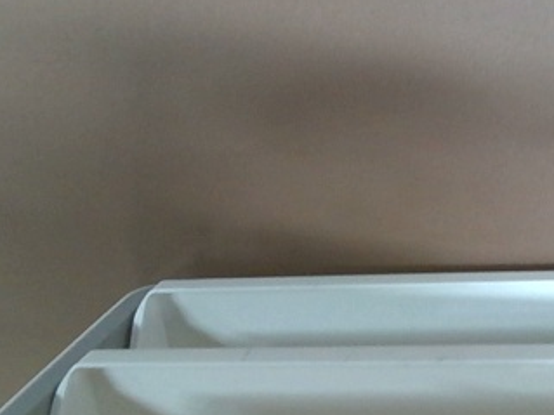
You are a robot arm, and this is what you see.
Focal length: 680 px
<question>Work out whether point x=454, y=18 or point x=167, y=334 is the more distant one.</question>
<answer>point x=167, y=334</answer>
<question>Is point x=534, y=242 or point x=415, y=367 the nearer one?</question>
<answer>point x=415, y=367</answer>
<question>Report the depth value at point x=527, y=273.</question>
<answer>approx. 28.2 cm</answer>
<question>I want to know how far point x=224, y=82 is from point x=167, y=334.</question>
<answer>approx. 11.8 cm</answer>
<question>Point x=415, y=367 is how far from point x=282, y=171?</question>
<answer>approx. 11.8 cm</answer>
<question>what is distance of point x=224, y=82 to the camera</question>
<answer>approx. 30.3 cm</answer>
